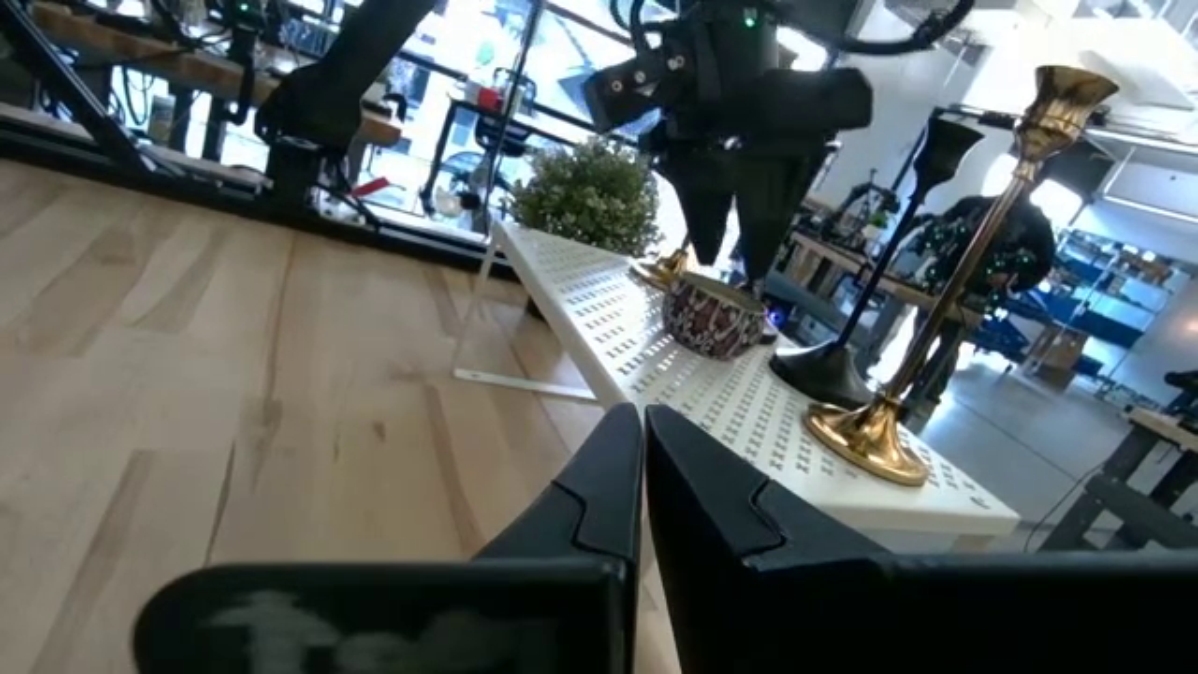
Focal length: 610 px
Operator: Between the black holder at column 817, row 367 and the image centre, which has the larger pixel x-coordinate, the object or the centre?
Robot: The object.
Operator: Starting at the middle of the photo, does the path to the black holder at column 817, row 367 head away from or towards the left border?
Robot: Away from.
